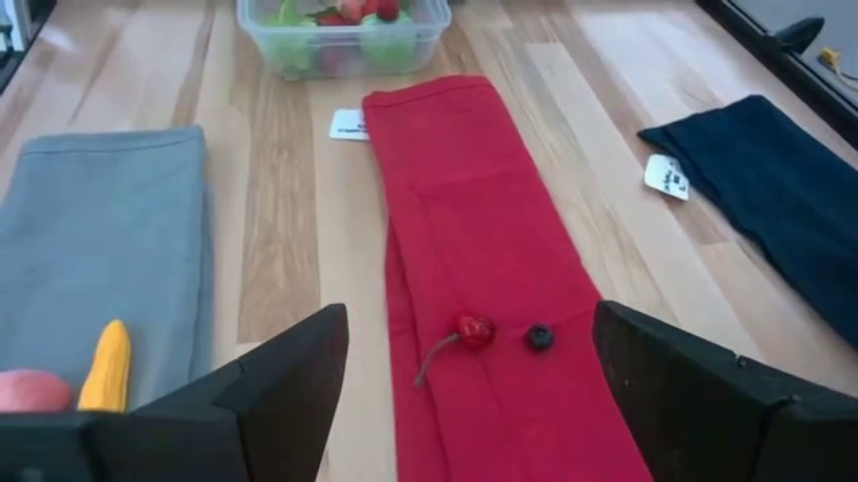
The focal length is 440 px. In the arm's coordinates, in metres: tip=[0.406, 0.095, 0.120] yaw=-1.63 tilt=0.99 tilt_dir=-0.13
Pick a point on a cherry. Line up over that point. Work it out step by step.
Cherry: at (468, 330)
Going straight down, the gripper lands at: (422, 436)
Error right in the image ≈ 0.023 m
Error up in the image ≈ 0.050 m
Image right, in the arm's axes = (cos(yaw), sin(yaw)) = (cos(-1.63), sin(-1.63)) = (-0.059, -0.998)
Image up, in the arm's axes = (-sin(yaw), cos(yaw)) = (0.998, -0.059)
Move = error right × image right + error up × image up = 0.023 × (-0.059, -0.998) + 0.050 × (0.998, -0.059) = (0.049, -0.026) m
Goal = tip + move = (0.406, 0.095) + (0.049, -0.026) = (0.455, 0.069) m
Distance to move = √(0.049² + (-0.026)²) = 0.055 m
Lined up already (within 0.02 m)? 0.055 ≥ 0.02, so no
